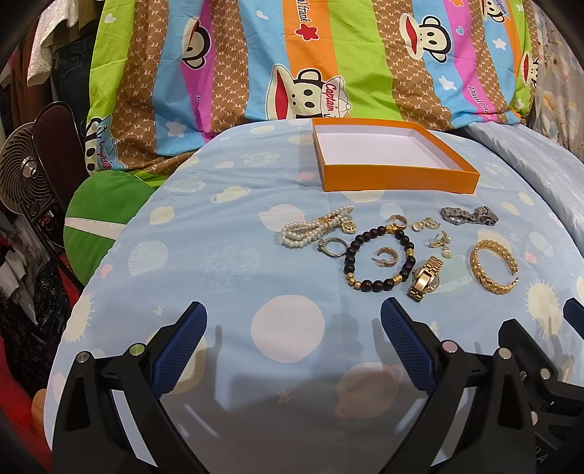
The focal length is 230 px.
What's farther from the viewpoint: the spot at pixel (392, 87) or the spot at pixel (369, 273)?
The spot at pixel (392, 87) is further away.

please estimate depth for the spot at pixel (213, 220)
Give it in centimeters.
It's about 22.0 centimetres away.

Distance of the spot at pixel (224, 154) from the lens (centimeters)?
It's about 34.6 centimetres away.

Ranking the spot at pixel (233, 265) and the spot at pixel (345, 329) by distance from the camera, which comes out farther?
The spot at pixel (233, 265), it's more distant.

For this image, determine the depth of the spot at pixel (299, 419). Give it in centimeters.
Its depth is about 9.2 centimetres.

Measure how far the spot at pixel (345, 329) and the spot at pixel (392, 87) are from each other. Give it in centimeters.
That's roughly 61.9 centimetres.

